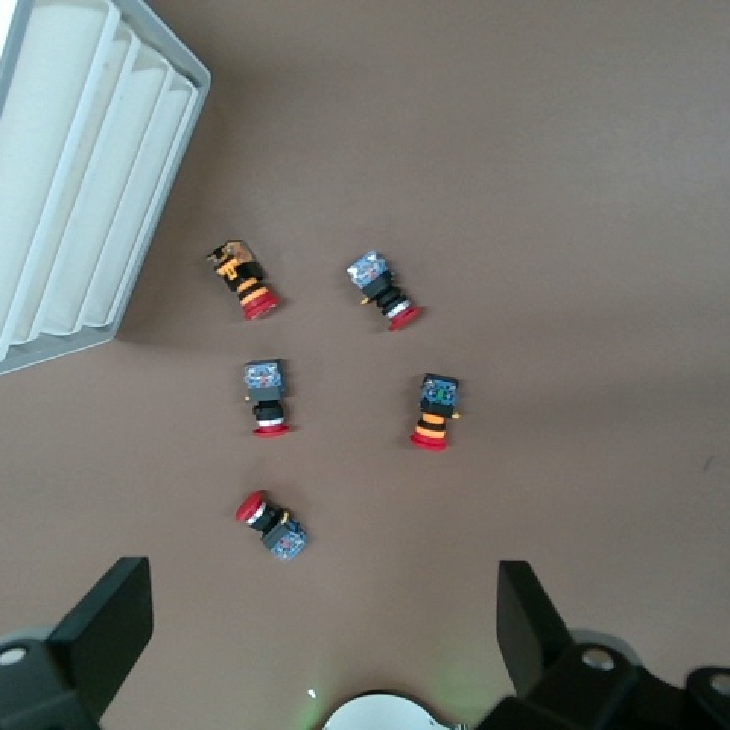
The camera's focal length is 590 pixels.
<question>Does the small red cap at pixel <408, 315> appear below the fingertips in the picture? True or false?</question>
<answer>False</answer>
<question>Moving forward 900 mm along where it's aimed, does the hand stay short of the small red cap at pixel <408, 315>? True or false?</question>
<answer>False</answer>
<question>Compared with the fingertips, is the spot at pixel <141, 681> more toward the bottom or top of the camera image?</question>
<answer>Bottom</answer>
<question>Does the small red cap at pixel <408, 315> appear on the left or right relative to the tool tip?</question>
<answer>right</answer>
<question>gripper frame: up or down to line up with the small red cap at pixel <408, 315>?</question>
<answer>Up</answer>
